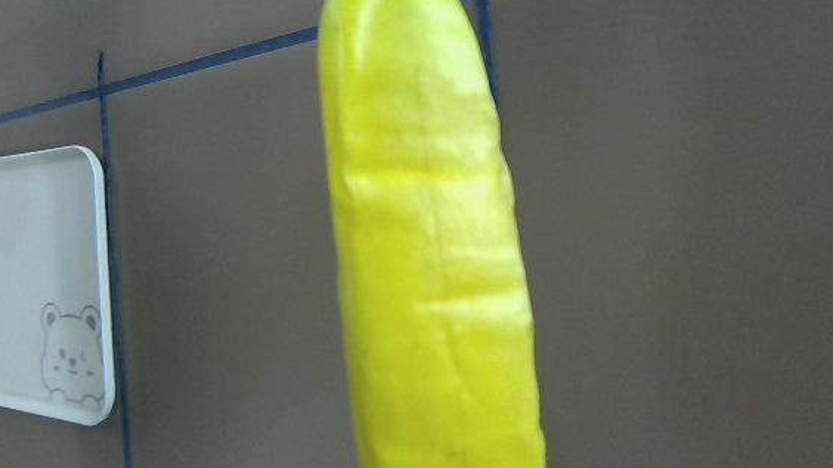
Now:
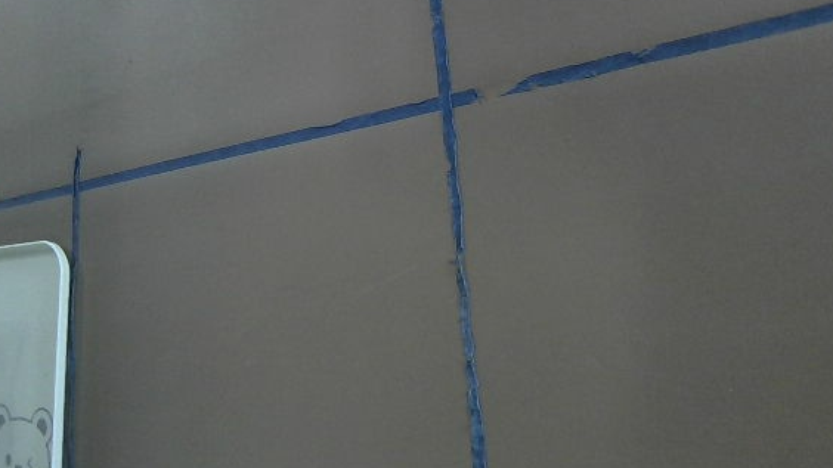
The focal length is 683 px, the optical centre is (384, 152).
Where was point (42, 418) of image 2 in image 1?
[90, 315]
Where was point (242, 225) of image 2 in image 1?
[272, 124]
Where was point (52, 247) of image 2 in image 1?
[83, 151]
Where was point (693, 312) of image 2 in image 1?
[743, 201]
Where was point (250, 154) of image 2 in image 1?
[275, 51]
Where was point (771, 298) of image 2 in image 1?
[828, 185]
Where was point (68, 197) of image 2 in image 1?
[94, 100]
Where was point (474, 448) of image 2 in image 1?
hidden
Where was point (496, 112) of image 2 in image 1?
out of view
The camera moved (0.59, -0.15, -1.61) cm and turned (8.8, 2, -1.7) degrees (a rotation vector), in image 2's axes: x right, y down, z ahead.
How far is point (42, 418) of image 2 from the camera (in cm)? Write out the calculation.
Same point in image 1: (90, 315)
Lens distortion: small
Corrected for the turn = (90, 315) rotated by (-8.8, -2, 1.7) degrees = (39, 425)
Disparity in y = 425 − 418 = 7 px, too small to triangulate
Estimated depth ≈ 63.8 cm
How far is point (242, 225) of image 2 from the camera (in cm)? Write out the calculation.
Same point in image 1: (272, 124)
Lens distortion: small
Corrected for the turn = (272, 124) rotated by (-8.8, -2, 1.7) degrees = (246, 226)
Disparity in x = 246 − 242 = 4 px, too small to triangulate
Estimated depth ≈ 54.9 cm
